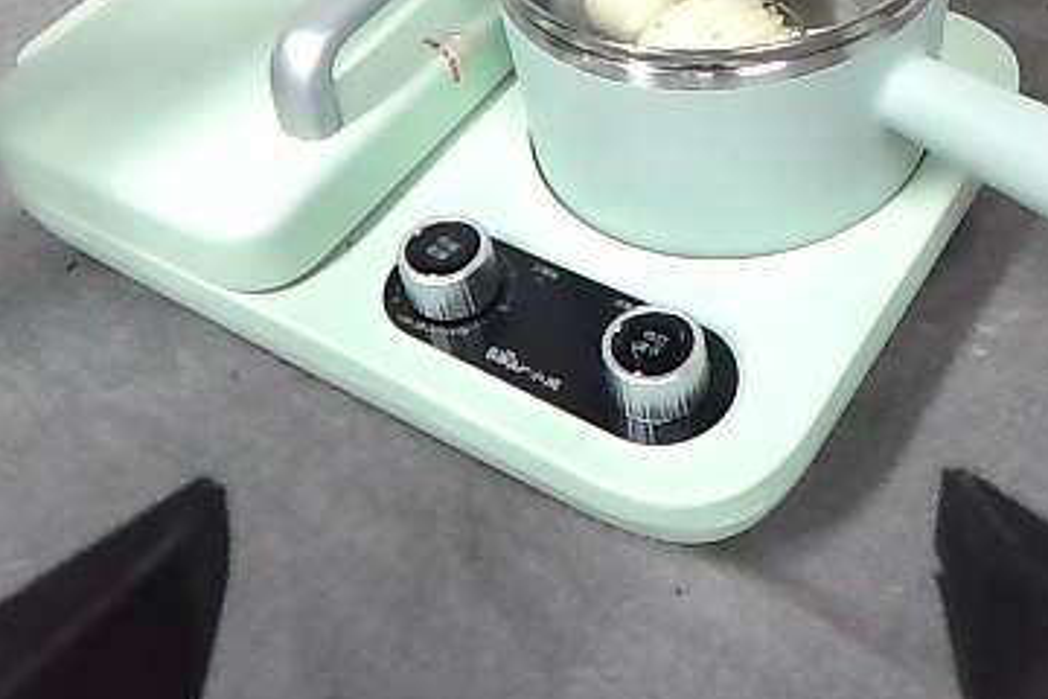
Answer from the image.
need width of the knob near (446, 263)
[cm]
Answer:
3.4
